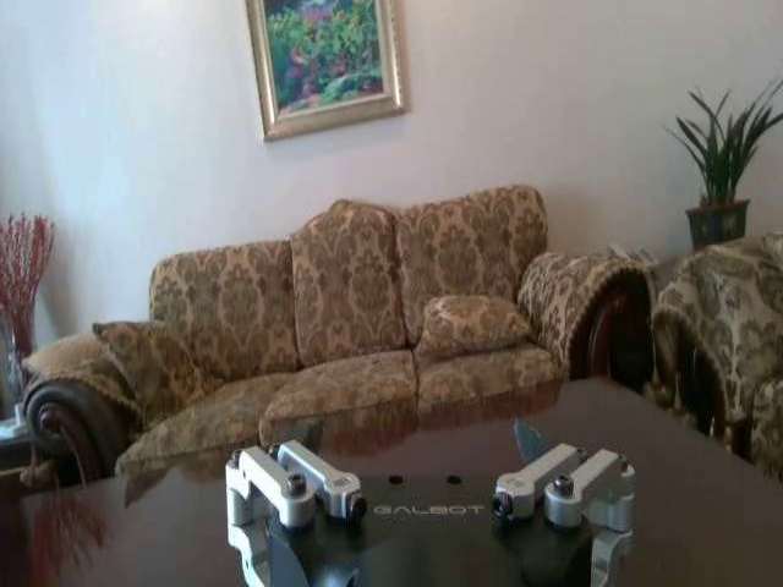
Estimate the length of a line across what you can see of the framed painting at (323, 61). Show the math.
Real size ≈ 78.6 cm
Opposite edges: (256, 70), (399, 52)
Size in pixels = √((399 - 256)² + (70 - 52)²) = 144 px
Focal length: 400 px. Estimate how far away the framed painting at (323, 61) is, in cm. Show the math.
Depth = focal length × real size / size in pixels = 400 × 78.6 / 144 = 218.3 cm
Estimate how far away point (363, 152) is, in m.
2.222
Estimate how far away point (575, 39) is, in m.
2.148
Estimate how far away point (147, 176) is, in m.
2.244
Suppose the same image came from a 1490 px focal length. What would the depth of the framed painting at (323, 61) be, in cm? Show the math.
Depth = focal length × real size / size in pixels = 1490 × 78.6 / 144 = 813.3 cm
